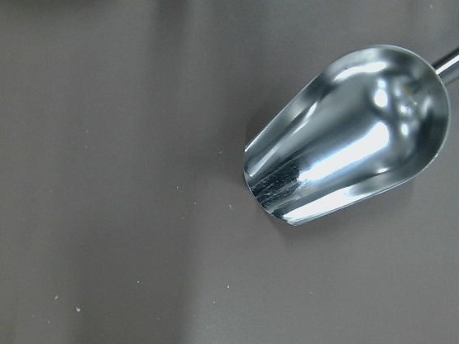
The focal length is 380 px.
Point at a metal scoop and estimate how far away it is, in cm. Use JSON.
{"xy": [360, 131], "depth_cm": 27.7}
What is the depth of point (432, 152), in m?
0.259
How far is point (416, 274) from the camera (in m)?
0.299
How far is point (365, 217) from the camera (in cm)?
29.9
